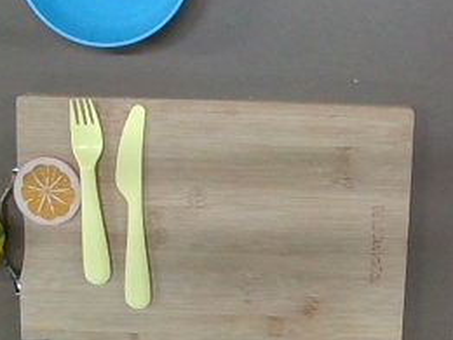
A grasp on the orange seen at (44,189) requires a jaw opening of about 54 mm.
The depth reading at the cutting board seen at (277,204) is 568 mm.
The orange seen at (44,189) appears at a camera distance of 563 mm.
